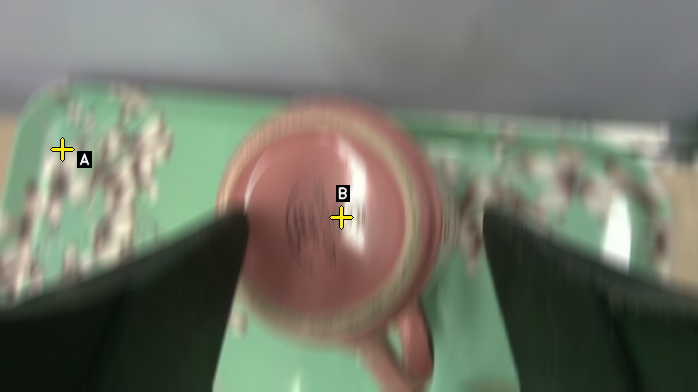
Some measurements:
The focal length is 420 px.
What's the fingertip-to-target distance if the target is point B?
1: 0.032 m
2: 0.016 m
2
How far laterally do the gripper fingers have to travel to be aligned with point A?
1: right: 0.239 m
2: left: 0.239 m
2
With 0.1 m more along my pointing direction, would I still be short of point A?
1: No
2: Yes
2
